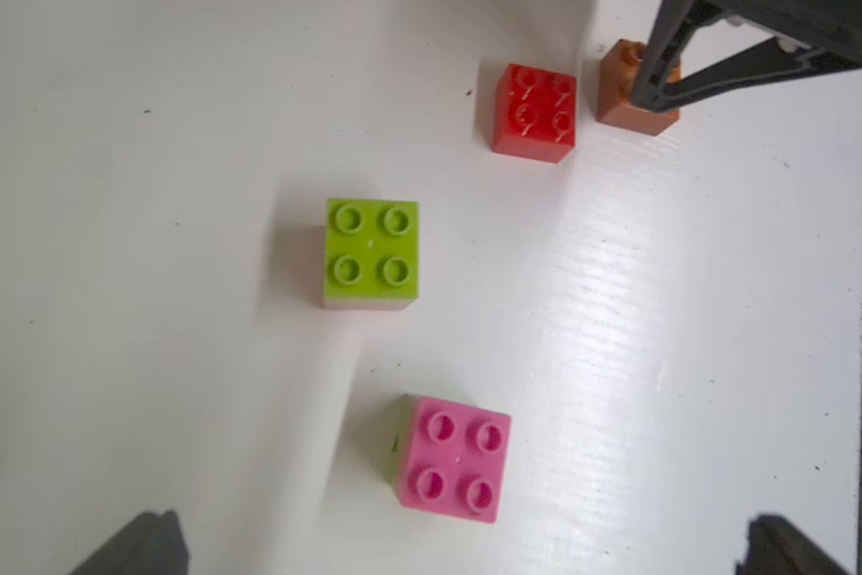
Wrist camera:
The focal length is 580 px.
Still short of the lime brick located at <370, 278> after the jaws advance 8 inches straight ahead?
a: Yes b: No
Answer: b
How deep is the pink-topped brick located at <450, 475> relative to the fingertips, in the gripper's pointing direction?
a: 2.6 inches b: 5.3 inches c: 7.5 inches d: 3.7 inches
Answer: a
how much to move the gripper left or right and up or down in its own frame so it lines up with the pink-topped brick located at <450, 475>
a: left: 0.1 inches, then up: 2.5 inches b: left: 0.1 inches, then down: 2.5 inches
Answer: b
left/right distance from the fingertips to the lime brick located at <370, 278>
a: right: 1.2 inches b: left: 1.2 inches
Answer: b
